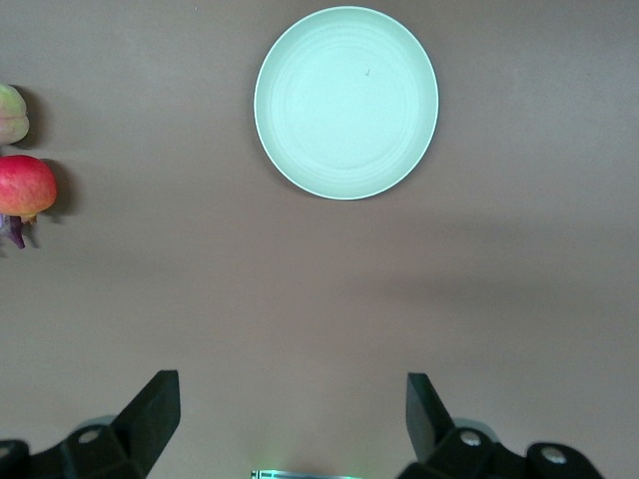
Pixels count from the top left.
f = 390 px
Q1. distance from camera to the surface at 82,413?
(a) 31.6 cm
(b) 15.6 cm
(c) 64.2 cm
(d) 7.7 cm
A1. c

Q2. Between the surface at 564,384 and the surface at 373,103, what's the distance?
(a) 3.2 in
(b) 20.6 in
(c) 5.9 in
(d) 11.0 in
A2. b

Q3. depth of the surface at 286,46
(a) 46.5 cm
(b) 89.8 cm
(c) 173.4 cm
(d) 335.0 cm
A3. a

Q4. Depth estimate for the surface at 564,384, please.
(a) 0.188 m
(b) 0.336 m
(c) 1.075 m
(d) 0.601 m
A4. d

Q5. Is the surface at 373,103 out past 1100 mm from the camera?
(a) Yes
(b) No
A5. b

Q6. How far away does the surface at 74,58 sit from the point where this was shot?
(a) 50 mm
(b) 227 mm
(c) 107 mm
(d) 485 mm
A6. d

